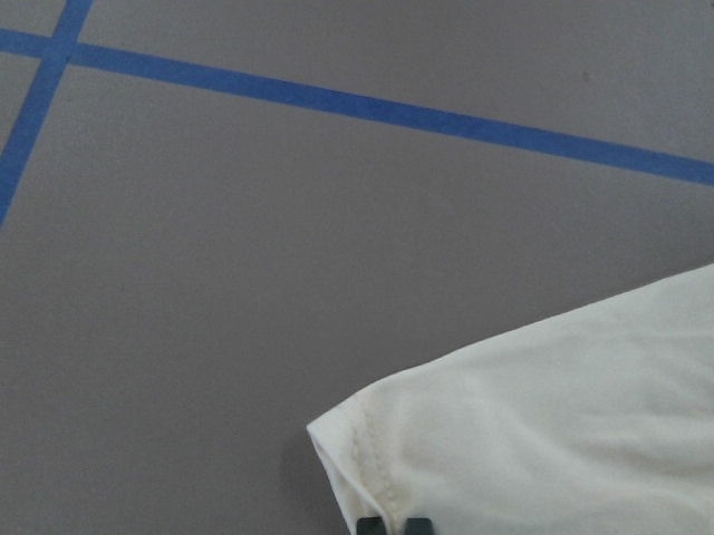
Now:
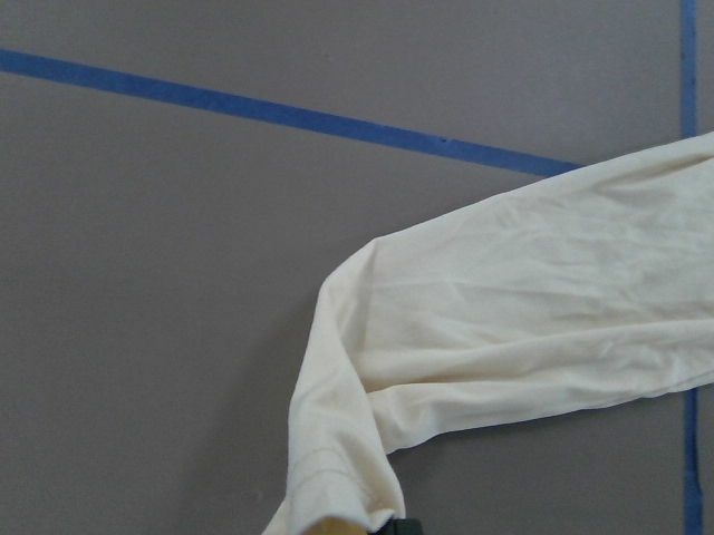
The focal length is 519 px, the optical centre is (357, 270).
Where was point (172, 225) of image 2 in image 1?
[426, 267]
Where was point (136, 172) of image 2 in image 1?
[385, 206]
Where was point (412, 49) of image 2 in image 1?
[687, 65]
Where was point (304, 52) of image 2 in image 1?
[562, 71]
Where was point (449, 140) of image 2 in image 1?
out of view
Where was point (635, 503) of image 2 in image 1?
out of view
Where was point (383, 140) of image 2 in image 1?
[662, 171]
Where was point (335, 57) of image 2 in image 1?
[598, 75]
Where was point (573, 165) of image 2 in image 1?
out of view
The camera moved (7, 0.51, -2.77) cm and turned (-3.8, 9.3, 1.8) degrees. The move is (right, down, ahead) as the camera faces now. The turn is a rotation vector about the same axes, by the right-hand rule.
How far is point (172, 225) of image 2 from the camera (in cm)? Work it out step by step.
Same point in image 1: (426, 267)
Lens distortion: small
Without the rotation = (426, 267) rotated by (3.8, -9.3, -1.8) degrees = (341, 232)
Shift in x = 341 − 172 = 169 px
Pixels from centre = 341 − 357 = -16 px
Depth = (focal length × move right − pixels from centre × move ahead) ÷ shift = (519 × 7 − (-16) × (-2.77)) ÷ 169 = (3633 − 44.32) ÷ 169 = 3588.68 ÷ 169 = 21.2 cm
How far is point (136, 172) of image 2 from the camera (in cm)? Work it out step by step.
Same point in image 1: (385, 206)
Lens distortion: small
Without the rotation = (385, 206) rotated by (3.8, -9.3, -1.8) degrees = (298, 171)
Shift in x = 298 − 136 = 162 px
Pixels from centre = 298 − 357 = -59 px
Depth = (focal length × move right − pixels from centre × move ahead) ÷ shift = (519 × 7 − (-59) × (-2.77)) ÷ 162 = (3633 − 163.43) ÷ 162 = 3469.57 ÷ 162 = 21.4 cm
